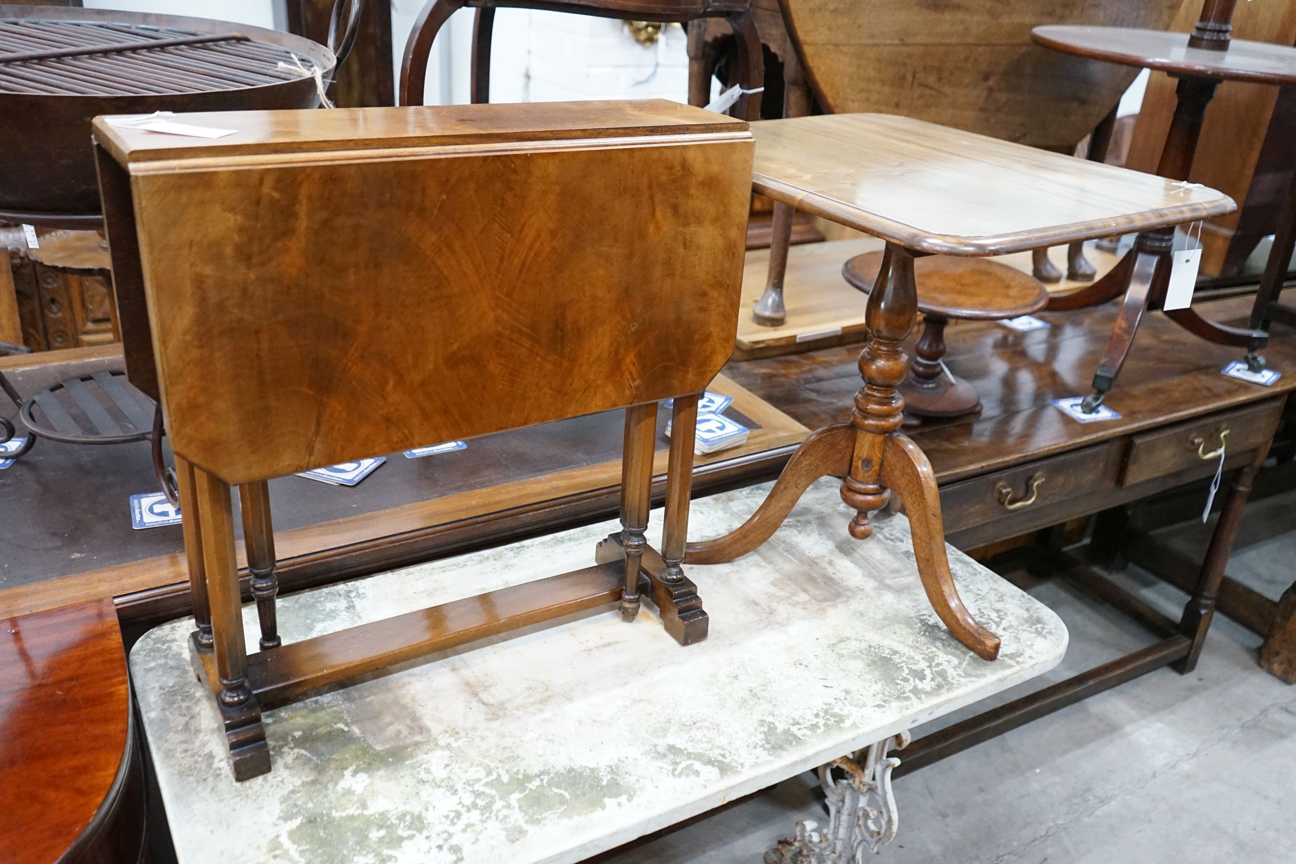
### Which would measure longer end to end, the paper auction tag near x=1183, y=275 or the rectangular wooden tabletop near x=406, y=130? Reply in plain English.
I think the rectangular wooden tabletop.

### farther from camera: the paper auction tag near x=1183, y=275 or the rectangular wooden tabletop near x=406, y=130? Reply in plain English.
The paper auction tag lies farther out.

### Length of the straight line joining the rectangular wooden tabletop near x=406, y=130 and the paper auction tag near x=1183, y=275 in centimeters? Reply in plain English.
Somewhere around 118 centimeters.

